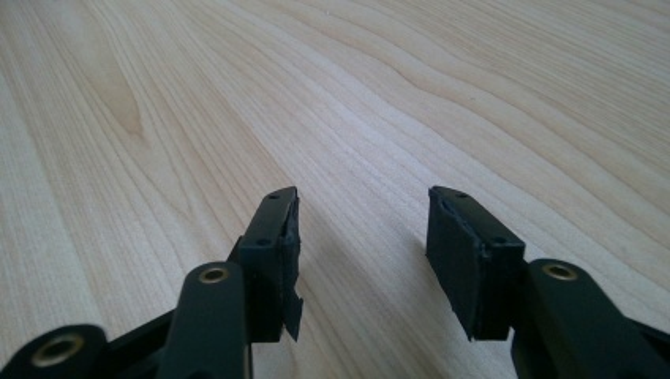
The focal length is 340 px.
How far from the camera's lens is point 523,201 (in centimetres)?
11.8

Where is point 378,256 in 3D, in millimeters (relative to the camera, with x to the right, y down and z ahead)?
(14, 22, 111)

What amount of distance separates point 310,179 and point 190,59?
0.317 ft

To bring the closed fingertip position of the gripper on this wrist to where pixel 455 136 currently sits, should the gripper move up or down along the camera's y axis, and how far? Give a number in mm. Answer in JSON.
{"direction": "up", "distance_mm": 27}

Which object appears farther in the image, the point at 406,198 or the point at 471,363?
the point at 406,198

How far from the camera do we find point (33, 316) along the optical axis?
10.9 cm

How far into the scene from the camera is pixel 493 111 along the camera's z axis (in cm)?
14.0

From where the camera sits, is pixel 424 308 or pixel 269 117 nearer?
pixel 424 308

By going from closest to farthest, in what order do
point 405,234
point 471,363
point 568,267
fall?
1. point 568,267
2. point 471,363
3. point 405,234

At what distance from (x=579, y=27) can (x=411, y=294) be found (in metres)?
0.15

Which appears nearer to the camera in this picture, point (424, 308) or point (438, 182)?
point (424, 308)

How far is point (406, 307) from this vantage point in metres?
0.10

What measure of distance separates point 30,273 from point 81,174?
41mm

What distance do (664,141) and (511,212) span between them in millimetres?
69

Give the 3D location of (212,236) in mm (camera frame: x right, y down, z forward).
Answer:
(-42, 16, 119)

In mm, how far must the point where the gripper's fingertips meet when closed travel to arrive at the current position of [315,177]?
25

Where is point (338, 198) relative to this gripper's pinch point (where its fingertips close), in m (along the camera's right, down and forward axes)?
(-0.007, -0.003, 0.011)

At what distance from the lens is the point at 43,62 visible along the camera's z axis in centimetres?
17.8

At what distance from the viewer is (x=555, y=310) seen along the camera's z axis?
0.05 m

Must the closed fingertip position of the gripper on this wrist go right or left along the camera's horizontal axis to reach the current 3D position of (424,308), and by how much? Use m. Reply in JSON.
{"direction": "right", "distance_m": 0.018}

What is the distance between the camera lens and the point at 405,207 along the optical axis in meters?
0.12

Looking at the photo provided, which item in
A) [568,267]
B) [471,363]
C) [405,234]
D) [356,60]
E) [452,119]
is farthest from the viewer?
[356,60]

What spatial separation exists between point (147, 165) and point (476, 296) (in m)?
0.13

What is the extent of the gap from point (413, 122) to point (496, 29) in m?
0.07

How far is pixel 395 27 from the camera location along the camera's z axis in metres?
0.17

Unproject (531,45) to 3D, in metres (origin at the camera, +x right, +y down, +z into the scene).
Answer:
(0.092, -0.067, 0.159)

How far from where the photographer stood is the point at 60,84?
0.548 ft
